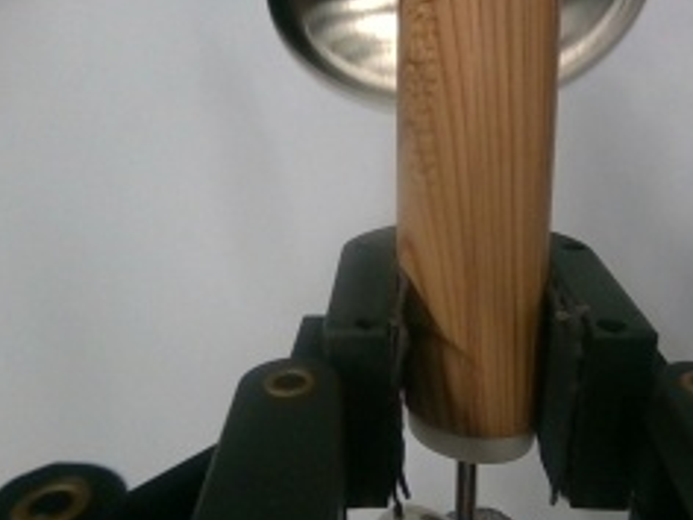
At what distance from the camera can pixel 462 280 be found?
0.278ft

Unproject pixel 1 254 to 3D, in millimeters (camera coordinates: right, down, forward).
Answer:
(-122, -2, 238)

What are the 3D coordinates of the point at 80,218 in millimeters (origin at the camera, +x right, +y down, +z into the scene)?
(-94, -15, 236)

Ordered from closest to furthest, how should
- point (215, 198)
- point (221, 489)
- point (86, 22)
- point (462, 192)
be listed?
point (221, 489) < point (462, 192) < point (215, 198) < point (86, 22)

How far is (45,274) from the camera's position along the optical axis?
0.230 meters

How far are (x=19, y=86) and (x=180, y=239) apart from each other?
107 millimetres

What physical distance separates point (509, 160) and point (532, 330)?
0.024m

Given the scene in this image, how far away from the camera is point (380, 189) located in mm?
214

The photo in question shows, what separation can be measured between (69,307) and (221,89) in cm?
9.5

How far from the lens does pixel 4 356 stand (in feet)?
0.726

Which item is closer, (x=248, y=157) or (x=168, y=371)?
(x=168, y=371)

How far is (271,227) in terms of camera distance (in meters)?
0.217

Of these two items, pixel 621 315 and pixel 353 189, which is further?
pixel 353 189

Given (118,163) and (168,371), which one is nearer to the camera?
(168,371)

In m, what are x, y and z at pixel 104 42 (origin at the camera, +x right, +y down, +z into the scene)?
(-0.098, -0.088, 0.266)

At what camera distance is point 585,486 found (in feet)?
0.254

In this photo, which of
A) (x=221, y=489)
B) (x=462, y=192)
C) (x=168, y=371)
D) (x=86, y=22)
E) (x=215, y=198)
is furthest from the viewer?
(x=86, y=22)

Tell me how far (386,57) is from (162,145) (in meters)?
0.088

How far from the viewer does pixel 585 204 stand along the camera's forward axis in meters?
0.195

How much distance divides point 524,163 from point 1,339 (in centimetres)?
20.2

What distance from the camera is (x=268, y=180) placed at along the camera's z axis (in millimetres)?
224

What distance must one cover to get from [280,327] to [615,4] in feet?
0.526

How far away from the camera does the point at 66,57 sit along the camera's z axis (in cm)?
26.8
